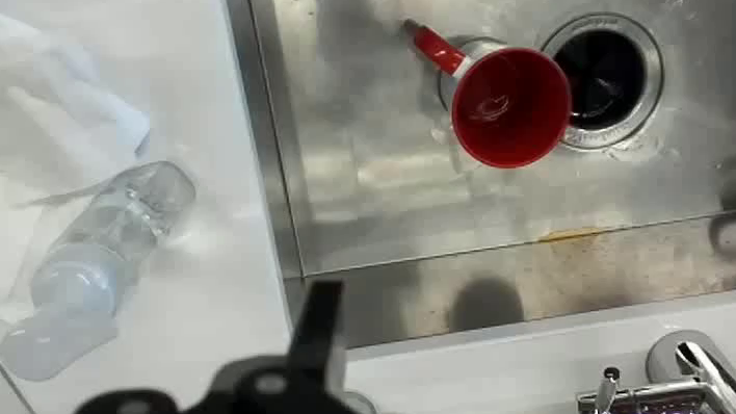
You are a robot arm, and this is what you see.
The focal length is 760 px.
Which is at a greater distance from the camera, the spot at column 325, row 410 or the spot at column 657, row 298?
the spot at column 657, row 298
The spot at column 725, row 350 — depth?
22.2 inches
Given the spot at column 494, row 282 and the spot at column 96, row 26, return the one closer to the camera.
the spot at column 96, row 26
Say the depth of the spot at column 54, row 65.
16.8 inches
